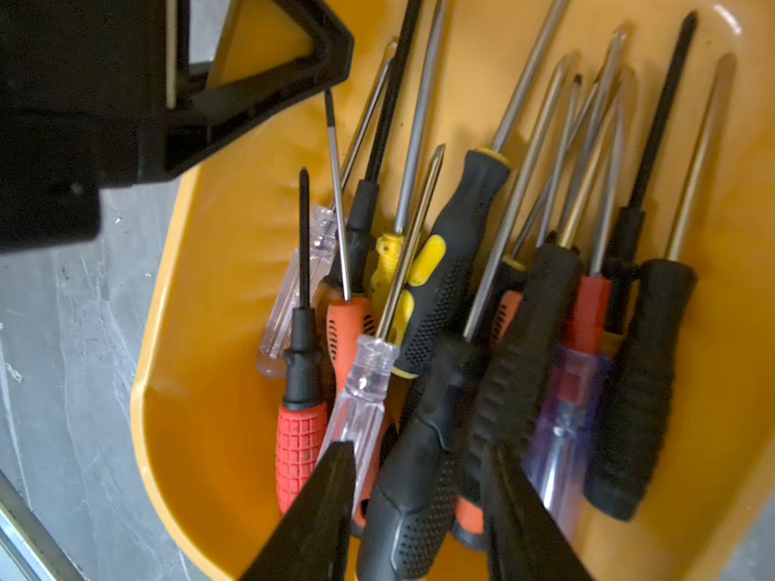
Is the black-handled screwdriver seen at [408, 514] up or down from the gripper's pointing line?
Down.

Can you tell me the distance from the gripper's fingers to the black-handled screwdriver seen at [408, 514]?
Roughly 38 millimetres.

